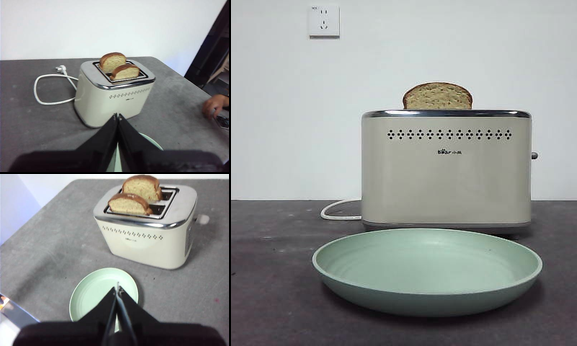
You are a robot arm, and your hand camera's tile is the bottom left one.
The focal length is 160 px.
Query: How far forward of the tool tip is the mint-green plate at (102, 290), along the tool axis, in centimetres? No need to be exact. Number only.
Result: 30
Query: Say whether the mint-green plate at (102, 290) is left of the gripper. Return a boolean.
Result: True
